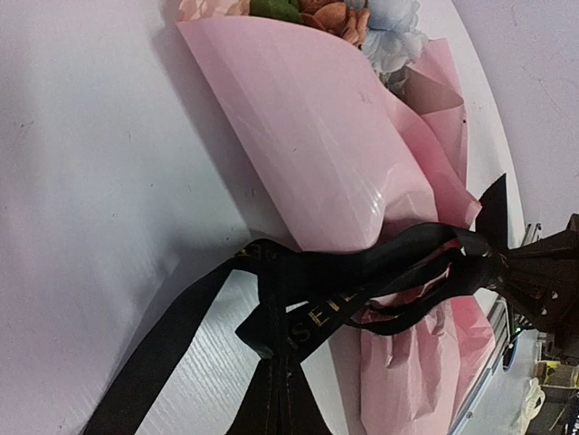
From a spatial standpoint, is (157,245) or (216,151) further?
(216,151)

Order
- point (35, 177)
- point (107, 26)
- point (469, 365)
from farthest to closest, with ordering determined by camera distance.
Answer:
point (469, 365)
point (107, 26)
point (35, 177)

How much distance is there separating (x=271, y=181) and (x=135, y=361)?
113mm

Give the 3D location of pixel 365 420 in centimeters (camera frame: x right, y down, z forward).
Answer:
(6.3, 15.7, 19.1)

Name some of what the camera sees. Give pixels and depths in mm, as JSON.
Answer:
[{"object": "paper", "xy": [308, 136], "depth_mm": 126}]

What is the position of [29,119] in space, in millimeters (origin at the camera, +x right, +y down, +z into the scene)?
(-126, -46, 113)

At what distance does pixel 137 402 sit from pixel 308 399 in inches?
4.45

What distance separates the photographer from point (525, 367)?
0.488 metres

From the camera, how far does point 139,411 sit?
126mm

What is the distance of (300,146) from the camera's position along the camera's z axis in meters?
0.128

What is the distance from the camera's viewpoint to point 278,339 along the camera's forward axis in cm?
9.6

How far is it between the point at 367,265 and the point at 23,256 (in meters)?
0.166

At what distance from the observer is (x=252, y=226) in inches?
6.98

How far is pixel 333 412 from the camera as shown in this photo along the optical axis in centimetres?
19.5

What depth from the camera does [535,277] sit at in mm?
157

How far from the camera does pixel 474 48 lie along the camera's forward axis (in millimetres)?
493

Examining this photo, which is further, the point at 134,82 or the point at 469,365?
the point at 469,365

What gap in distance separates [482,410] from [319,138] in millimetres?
490
